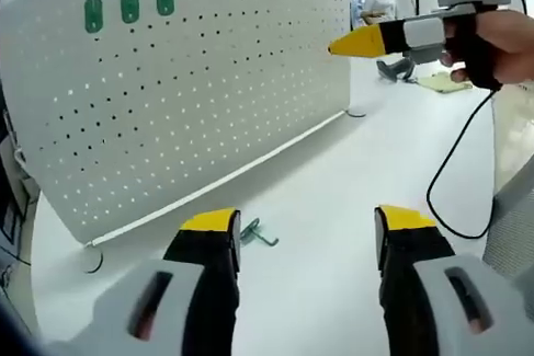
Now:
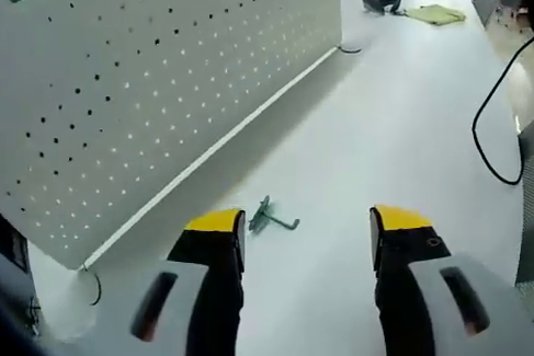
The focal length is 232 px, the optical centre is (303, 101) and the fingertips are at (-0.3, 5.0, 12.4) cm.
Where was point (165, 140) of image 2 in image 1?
[173, 170]
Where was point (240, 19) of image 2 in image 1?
[259, 80]
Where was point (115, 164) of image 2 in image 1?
[131, 178]
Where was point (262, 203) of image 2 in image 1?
[252, 222]
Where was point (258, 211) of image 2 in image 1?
[247, 227]
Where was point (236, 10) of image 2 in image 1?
[256, 73]
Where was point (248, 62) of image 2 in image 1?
[259, 117]
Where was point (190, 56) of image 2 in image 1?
[209, 107]
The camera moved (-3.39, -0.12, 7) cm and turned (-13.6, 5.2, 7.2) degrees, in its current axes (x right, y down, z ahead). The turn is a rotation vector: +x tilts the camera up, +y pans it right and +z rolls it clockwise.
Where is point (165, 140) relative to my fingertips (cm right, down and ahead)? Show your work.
In image 1: (173, 170)
Lens distortion: too large to triangulate
Depth ≈ 24.4 cm
Right of the camera ≈ -16.9 cm
Down from the camera ≈ 4.8 cm
Offset = (right, down, depth) - fingertips = (-16.9, 4.8, 24.4) - (-0.3, 5.0, 12.4) = (-16.6, -0.2, 12.0) cm
If I closed now, would that point be between the fingertips? no
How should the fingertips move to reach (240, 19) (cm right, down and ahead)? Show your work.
In image 1: (259, 80)
Lens distortion: too large to triangulate
Depth ≈ 29.6 cm
Right of the camera ≈ -8.6 cm
Down from the camera ≈ -11.3 cm
Offset = (right, down, depth) - fingertips = (-8.6, -11.3, 29.6) - (-0.3, 5.0, 12.4) = (-8.3, -16.3, 17.2) cm
If I closed now, would that point be between the fingertips? no
